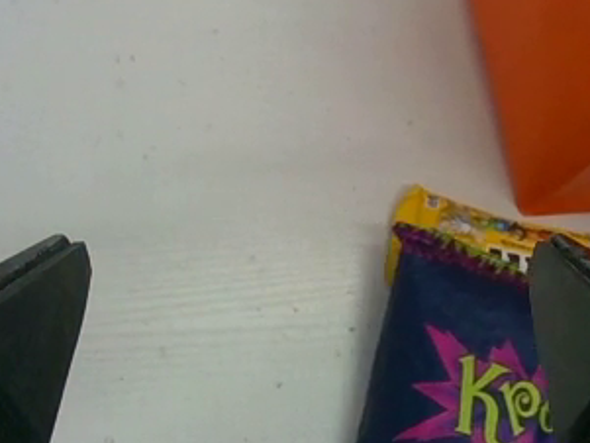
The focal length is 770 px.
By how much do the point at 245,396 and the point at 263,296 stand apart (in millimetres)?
52

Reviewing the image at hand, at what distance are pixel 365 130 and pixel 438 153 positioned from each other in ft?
0.159

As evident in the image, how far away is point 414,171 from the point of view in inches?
18.02

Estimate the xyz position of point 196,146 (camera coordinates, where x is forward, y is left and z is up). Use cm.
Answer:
(42.5, 5.4, 4.2)

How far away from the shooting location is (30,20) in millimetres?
419

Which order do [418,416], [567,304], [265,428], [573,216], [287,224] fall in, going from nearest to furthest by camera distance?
1. [567,304]
2. [418,416]
3. [265,428]
4. [287,224]
5. [573,216]

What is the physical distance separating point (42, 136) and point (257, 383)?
0.556 ft

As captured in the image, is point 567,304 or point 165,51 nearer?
point 567,304

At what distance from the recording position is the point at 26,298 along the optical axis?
0.130 metres

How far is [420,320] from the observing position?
1.258ft

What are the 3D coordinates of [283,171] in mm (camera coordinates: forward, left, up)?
(434, 6, 29)

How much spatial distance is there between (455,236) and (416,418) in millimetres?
114

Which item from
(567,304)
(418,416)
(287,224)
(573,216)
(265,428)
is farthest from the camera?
(573,216)

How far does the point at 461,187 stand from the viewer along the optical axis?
1.521 feet

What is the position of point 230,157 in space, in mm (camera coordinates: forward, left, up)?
(427, 35, 36)

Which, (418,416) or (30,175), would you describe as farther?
(30,175)

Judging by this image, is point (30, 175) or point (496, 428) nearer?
point (496, 428)

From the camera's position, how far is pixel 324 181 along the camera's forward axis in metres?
0.439

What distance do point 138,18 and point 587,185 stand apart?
276mm

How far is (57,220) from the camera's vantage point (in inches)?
15.49

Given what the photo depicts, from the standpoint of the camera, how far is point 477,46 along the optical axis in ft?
1.632

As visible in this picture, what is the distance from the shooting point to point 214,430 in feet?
1.265
